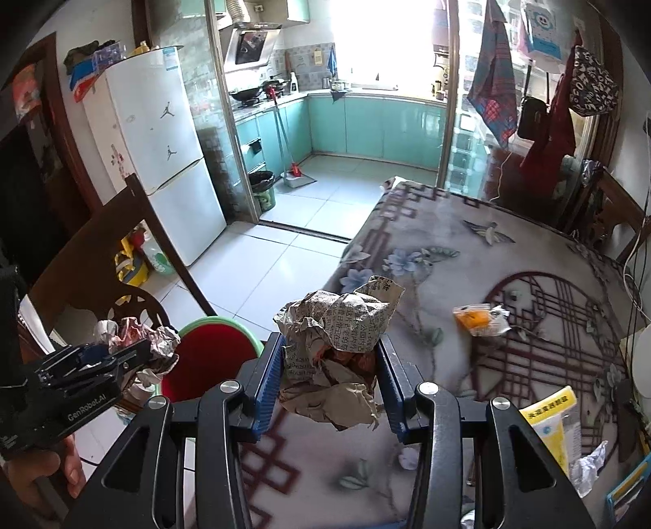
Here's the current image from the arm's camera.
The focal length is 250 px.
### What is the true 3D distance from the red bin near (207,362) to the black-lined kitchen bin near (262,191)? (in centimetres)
Roughly 155.0 centimetres

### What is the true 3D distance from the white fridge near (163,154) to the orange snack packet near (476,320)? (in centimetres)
Roughly 158.6 centimetres

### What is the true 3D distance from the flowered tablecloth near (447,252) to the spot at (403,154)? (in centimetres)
Roughly 228.2 centimetres

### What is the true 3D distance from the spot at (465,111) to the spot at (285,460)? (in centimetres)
Roughly 120.3 centimetres

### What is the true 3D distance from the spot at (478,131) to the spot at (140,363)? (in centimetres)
Roughly 122.5 centimetres

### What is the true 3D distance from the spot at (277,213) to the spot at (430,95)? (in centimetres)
Roughly 195.2 centimetres

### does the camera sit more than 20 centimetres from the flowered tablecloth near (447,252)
Yes

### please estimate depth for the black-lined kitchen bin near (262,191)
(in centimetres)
Roughly 179.4 centimetres

